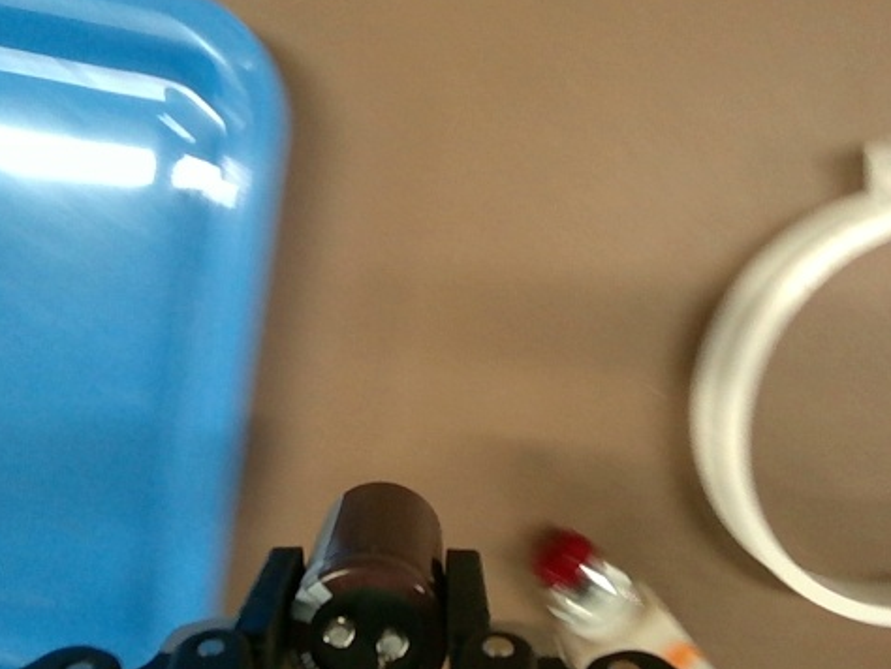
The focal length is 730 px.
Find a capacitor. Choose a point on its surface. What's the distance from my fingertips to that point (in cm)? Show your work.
Where the fingertips would meet: at (371, 618), depth ~ 16.4 cm
Capacitor: at (369, 589), depth ~ 12.9 cm
Ahead = object depth - fingertip depth = 12.9 - 16.4 = -3.5 cm
Right of the fingertips ~ 0.2 cm
Down from the fingertips ~ -1.9 cm
Distance = sqrt(ahead**2 + right**2 + down**2) = sqrt((-3.5)**2 + 0.2**2 + (-1.9)**2) = 4.0 cm
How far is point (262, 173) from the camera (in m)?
0.22
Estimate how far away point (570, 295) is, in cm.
26.8
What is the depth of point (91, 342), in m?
0.26
